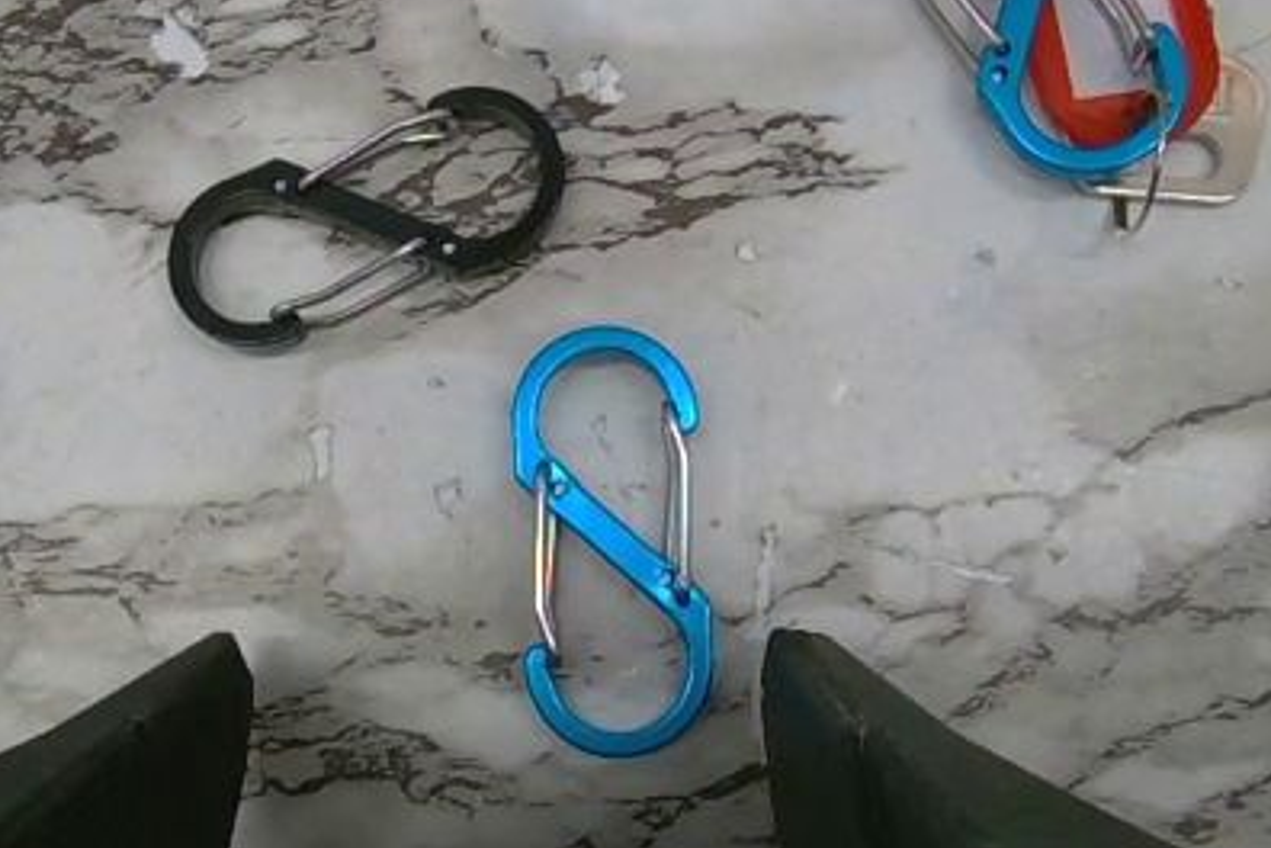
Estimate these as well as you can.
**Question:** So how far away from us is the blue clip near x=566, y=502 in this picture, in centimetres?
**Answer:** About 15.1cm from the camera.

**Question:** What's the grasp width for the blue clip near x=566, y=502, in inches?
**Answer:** 0.7in, roughly.

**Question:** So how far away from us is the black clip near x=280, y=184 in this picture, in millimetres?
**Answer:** Roughly 157mm from the viewpoint.

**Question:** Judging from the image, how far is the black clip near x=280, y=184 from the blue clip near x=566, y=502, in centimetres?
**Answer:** About 5.4cm, straight-line.

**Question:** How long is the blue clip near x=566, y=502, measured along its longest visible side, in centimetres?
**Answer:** About 5.1cm, I think.

